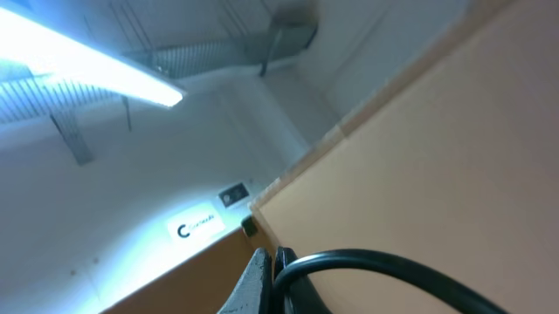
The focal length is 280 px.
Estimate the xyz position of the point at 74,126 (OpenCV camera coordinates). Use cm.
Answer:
(-161.3, -24.3, 224.1)

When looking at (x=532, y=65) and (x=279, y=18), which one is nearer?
(x=532, y=65)

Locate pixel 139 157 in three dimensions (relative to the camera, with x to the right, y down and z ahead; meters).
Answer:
(-1.164, 0.009, 2.391)

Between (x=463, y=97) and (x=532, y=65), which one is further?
(x=463, y=97)

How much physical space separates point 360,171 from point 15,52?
1.425m

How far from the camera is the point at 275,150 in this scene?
2.888 metres

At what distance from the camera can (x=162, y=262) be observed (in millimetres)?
2121

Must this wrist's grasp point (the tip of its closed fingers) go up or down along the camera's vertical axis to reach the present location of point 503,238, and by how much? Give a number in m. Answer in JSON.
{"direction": "down", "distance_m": 0.094}

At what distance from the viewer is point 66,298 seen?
184.9cm

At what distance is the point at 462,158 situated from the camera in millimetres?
449

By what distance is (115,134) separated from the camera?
2407 millimetres

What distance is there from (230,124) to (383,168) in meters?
2.426

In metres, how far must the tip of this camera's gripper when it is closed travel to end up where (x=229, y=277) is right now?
0.854

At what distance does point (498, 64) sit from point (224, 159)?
2.434 m

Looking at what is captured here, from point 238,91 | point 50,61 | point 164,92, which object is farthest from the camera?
point 238,91

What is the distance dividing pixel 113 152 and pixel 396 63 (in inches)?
96.29

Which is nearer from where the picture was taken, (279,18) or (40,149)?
(40,149)

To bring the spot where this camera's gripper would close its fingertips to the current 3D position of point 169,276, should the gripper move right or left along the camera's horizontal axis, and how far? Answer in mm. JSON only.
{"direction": "left", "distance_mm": 309}

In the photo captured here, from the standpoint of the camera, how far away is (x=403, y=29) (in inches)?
86.09

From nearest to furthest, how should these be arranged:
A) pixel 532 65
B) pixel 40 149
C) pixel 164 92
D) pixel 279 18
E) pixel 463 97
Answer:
1. pixel 532 65
2. pixel 463 97
3. pixel 164 92
4. pixel 40 149
5. pixel 279 18

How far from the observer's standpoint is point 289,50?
109.57 inches

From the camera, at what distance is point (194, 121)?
2727 mm

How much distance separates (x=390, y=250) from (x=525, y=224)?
255 millimetres

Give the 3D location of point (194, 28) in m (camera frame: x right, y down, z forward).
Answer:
(-0.680, -1.059, 2.327)

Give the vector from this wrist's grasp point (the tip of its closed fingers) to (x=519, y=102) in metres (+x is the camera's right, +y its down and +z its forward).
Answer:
(0.324, -0.107, 0.279)

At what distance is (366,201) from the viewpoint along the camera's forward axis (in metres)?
0.622

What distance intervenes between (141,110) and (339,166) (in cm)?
241.6
